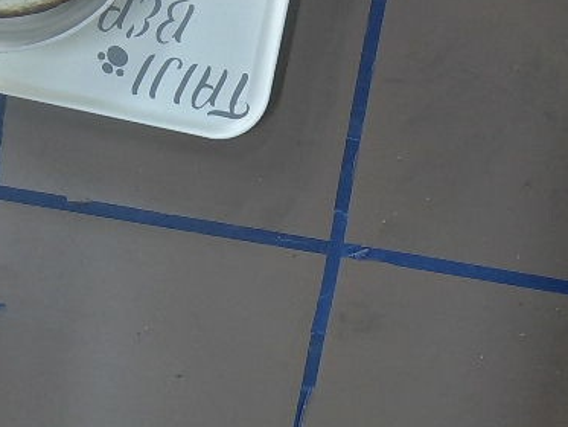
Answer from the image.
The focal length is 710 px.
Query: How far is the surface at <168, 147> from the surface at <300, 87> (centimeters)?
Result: 10
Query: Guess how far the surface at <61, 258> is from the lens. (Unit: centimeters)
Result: 48
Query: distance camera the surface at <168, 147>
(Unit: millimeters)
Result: 485
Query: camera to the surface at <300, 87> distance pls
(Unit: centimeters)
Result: 49
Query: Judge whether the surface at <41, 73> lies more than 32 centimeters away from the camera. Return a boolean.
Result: True
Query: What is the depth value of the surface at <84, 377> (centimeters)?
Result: 49
